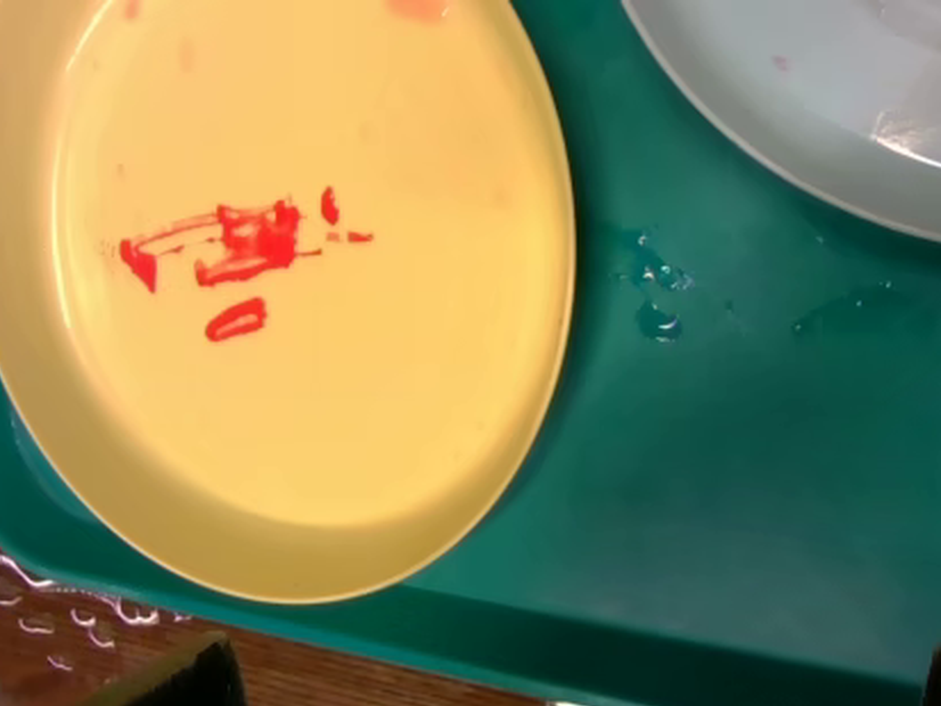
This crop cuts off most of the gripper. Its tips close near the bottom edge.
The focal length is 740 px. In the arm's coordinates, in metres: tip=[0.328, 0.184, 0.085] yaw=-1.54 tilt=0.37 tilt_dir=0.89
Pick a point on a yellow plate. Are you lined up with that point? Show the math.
Yellow plate: at (269, 224)
Where the gripper would land: (687, 482)
Gap right in the picture ≈ -0.116 m
Gap up in the picture ≈ 0.063 m
Picture right, in the arm's axes = (cos(yaw), sin(yaw)) = (cos(-1.54), sin(-1.54)) = (0.031, -1.000)
Picture up, in the arm's axes = (-sin(yaw), cos(yaw)) = (1.000, 0.031)
Move = gap right · picture right + gap up · picture up = -0.116 · (0.031, -1.000) + 0.063 · (1.000, 0.031) = (0.059, 0.118) m
New position = tip + move = (0.328, 0.184) + (0.059, 0.118) = (0.387, 0.302) m
Length of the move = √(0.059² + 0.118²) = 0.132 m
Lined up (within 0.02 m)? 0.132 ≥ 0.02, so no
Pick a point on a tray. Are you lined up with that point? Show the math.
Tray: at (901, 442)
Where the gripper would land: (687, 482)
Gap right in the picture ≈ 0.047 m
Gap up in the picture ≈ 0.014 m
Picture right, in the arm's axes = (cos(yaw), sin(yaw)) = (cos(-1.54), sin(-1.54)) = (0.031, -1.000)
Picture up, in the arm's axes = (-sin(yaw), cos(yaw)) = (1.000, 0.031)
Move = gap right · picture right + gap up · picture up = 0.047 · (0.031, -1.000) + 0.014 · (1.000, 0.031) = (0.015, -0.047) m
New position = tip + move = (0.328, 0.184) + (0.015, -0.047) = (0.343, 0.137) m
Length of the move = √(0.015² + (-0.047)²) = 0.049 m
Lined up (within 0.02 m)? 0.049 ≥ 0.02, so no
